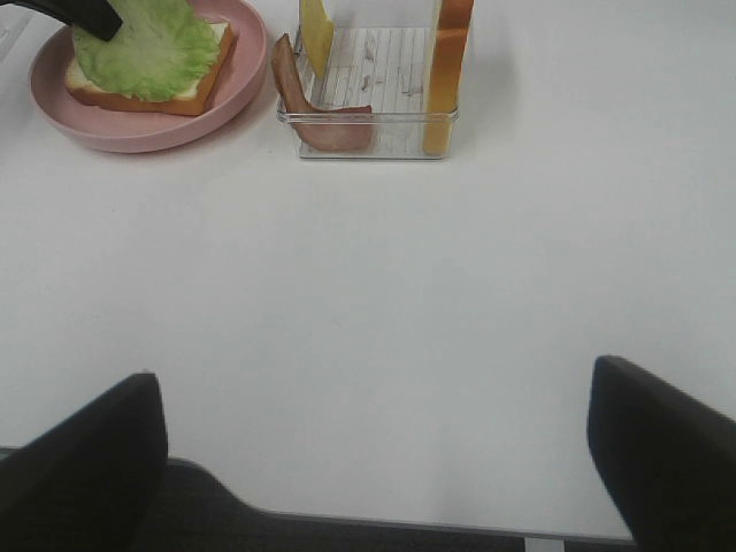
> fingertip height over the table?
The fingertips are 21.0 cm off the table.
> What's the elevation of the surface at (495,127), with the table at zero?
The surface at (495,127) is 0.0 cm above the table.
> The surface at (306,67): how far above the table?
The surface at (306,67) is 2.4 cm above the table.
